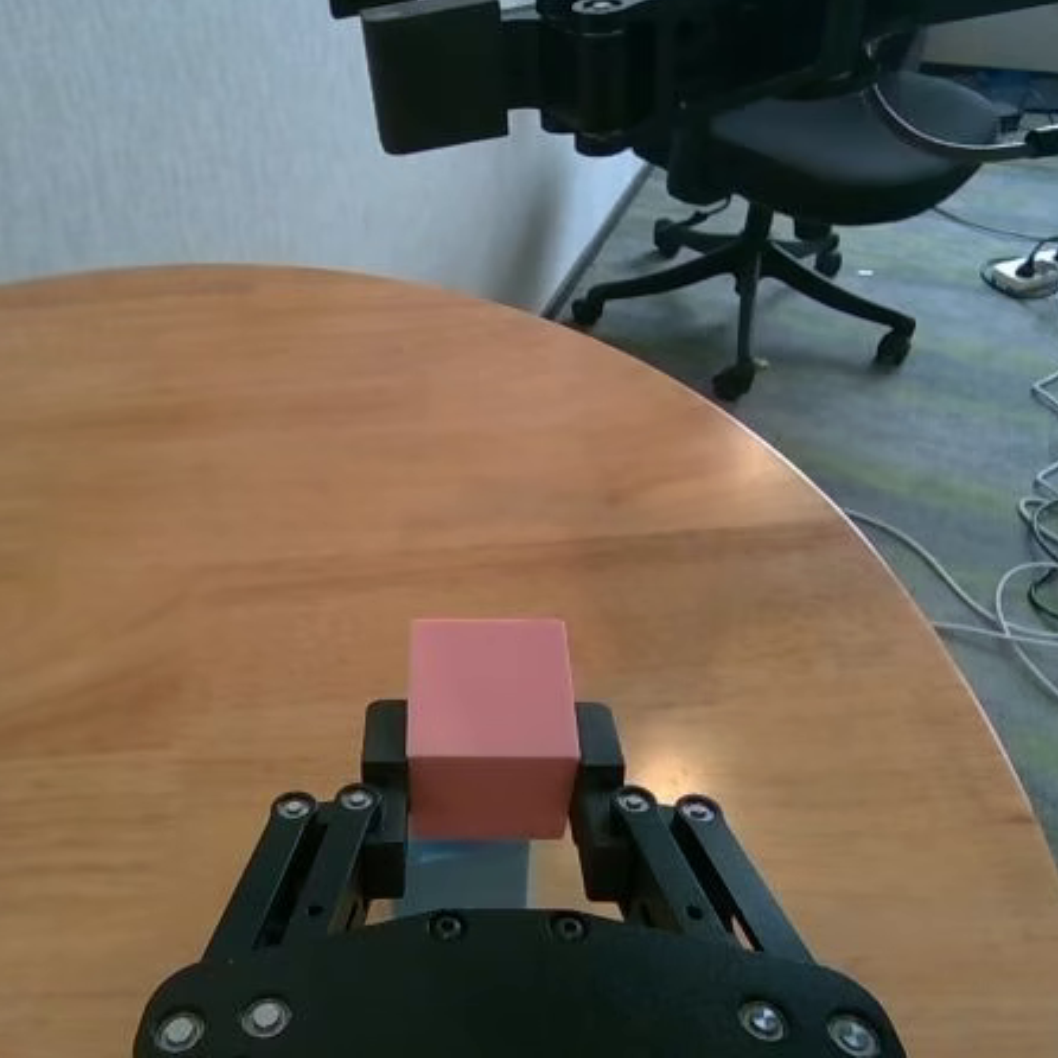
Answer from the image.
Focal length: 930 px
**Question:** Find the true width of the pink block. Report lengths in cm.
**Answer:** 3

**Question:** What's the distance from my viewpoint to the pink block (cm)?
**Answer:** 15

